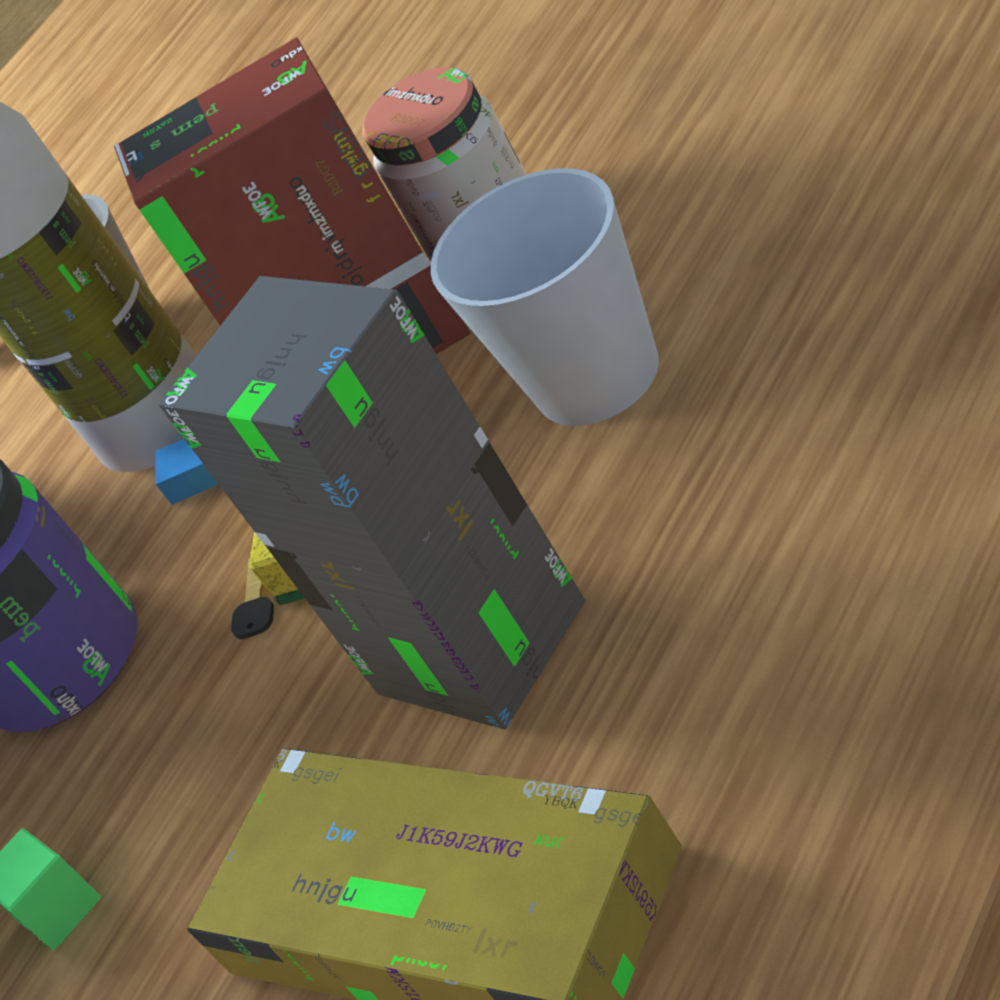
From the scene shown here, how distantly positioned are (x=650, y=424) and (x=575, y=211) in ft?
0.347

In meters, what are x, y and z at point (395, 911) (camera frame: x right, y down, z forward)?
(-0.039, 0.153, 0.728)

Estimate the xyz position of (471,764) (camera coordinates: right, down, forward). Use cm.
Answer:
(-1.2, 10.9, 81.0)

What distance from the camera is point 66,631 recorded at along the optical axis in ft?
2.975

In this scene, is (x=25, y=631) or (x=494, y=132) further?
(x=494, y=132)

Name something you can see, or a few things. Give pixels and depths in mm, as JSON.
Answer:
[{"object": "cup", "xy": [565, 321], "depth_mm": 866}, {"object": "box", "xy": [436, 884], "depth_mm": 728}]

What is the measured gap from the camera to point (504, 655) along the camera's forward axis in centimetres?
80.6

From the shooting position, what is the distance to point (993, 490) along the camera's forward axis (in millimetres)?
792

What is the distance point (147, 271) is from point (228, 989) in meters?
0.532

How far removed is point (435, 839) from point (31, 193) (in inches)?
15.56

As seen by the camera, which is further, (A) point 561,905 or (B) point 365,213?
(B) point 365,213

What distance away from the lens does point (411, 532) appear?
750 mm

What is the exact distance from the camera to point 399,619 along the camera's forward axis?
0.781 m

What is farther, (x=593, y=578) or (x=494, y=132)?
(x=494, y=132)

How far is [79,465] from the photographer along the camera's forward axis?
3.530 feet

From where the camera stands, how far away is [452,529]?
30.28 inches

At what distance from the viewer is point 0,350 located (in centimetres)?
119.4

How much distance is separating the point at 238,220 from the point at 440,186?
11.3cm
